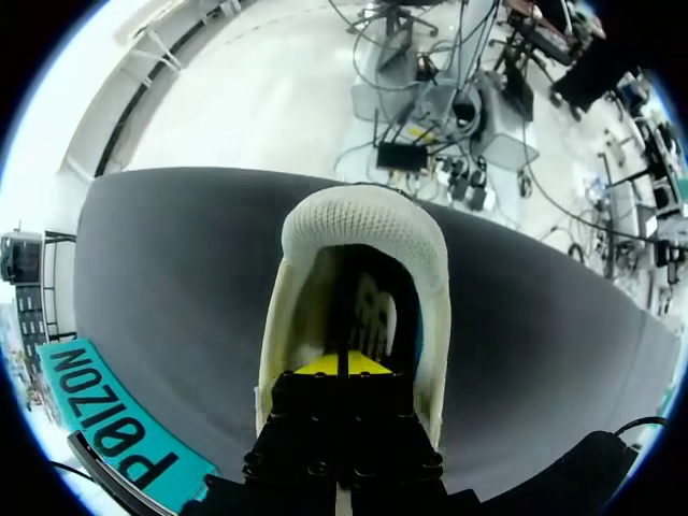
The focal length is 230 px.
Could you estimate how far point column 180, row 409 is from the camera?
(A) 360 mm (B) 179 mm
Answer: (B) 179 mm
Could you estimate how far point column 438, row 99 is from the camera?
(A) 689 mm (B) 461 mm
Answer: (A) 689 mm
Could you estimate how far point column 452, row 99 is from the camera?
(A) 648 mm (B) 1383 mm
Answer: (A) 648 mm
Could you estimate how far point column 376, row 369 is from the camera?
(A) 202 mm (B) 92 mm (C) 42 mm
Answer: (B) 92 mm
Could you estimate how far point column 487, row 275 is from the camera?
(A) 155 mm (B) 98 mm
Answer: (A) 155 mm
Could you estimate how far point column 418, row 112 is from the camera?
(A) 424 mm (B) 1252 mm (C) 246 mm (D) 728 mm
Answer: (D) 728 mm
